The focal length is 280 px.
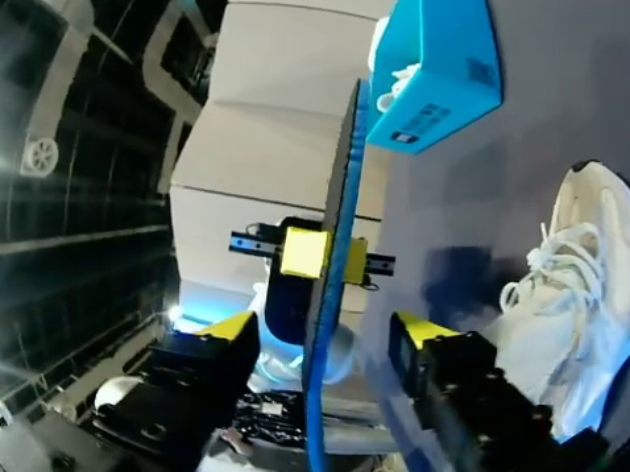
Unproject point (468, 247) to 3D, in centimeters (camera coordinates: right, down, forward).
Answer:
(23.7, 2.1, 38.4)

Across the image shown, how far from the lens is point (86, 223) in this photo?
11.893ft

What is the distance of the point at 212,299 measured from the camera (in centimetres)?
198.2

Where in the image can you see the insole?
(332,216)

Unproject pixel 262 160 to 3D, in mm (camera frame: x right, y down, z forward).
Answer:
(-328, -470, 1669)

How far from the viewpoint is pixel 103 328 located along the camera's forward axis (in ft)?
14.101

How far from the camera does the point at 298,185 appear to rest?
164.5cm

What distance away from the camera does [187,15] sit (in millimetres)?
4118

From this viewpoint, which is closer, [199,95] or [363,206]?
[363,206]

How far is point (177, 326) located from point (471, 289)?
1986 mm

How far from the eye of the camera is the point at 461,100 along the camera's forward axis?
0.340 m

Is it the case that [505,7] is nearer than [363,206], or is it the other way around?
[505,7]

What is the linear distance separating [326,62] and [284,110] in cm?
45.5

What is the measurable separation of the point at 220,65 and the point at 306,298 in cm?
203.8

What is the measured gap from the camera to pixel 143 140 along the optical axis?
14.876ft

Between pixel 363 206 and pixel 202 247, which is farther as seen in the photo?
pixel 202 247

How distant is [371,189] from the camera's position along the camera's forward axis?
1.683 metres

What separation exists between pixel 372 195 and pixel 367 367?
3.753ft
